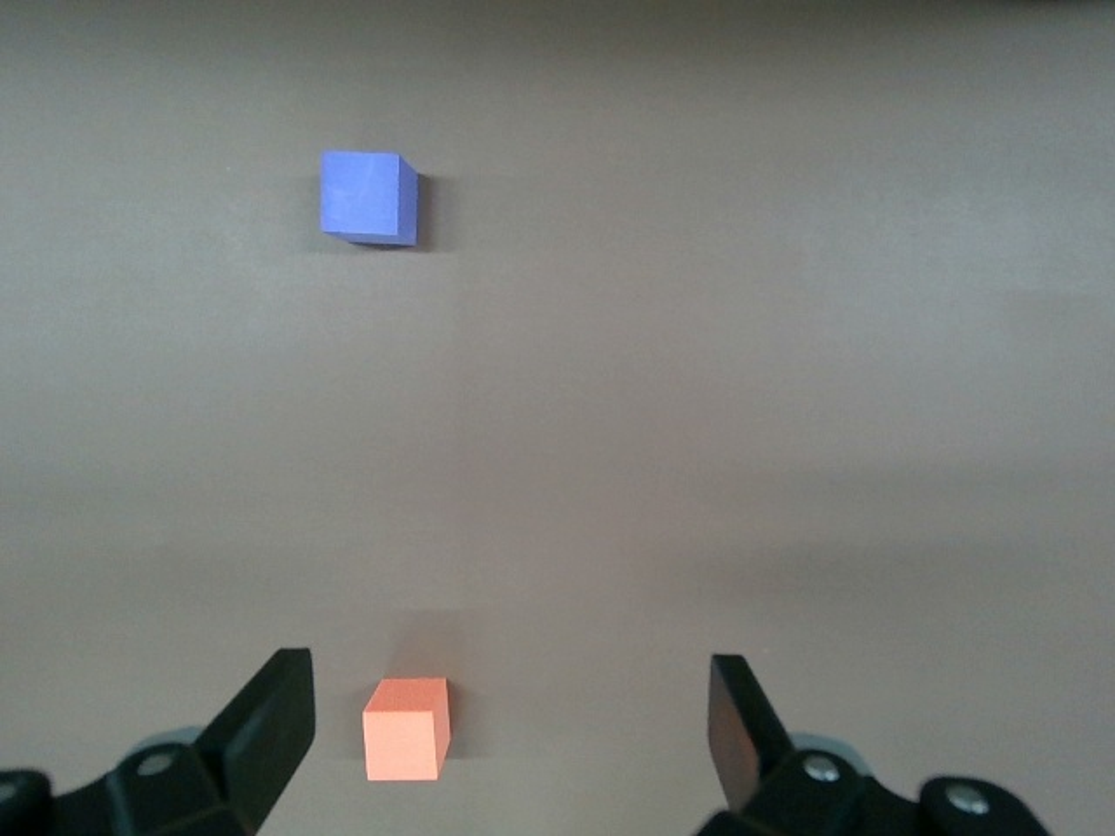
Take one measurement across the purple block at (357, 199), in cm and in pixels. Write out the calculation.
Actual size: about 7.8 cm
Endpoints: (319, 199), (418, 199)
Size in the image = 418 - 319 = 99 px
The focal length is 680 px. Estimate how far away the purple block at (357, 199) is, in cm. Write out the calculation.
Distance from the camera = focal length * actual size / size in the image = 680 * 7.8 / 99 = 53.6 cm
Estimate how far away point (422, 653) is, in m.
0.616
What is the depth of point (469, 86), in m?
0.552
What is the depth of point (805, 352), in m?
0.577
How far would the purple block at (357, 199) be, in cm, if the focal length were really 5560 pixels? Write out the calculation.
Distance from the camera = focal length * actual size / size in the image = 5560 * 7.8 / 99 = 438.1 cm
